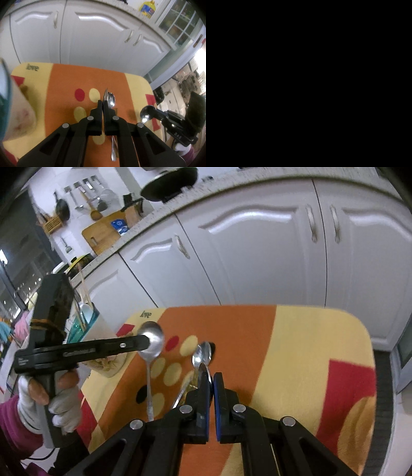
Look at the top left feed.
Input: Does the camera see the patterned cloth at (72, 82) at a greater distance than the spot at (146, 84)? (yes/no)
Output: No.
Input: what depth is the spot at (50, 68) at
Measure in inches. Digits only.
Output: 8
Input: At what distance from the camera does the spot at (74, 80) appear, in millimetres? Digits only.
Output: 218
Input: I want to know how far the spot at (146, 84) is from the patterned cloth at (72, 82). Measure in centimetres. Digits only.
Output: 32
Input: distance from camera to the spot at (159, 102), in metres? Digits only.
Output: 0.75
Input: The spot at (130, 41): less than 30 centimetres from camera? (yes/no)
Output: No.
